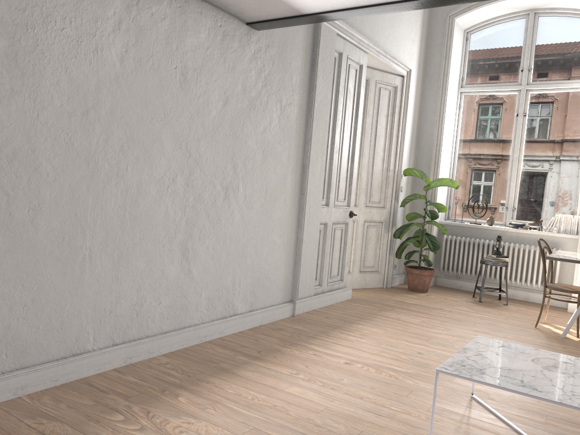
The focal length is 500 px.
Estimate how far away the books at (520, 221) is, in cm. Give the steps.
Edges: (510, 221), (534, 222)
Real size: about 32.2 cm
Size in the image = sqrt((534 - 510)^2 + (222 - 221)^2) = 24 px
Distance from the camera = focal length * real size / size in the image = 500 * 32.2 / 24 = 670.8 cm
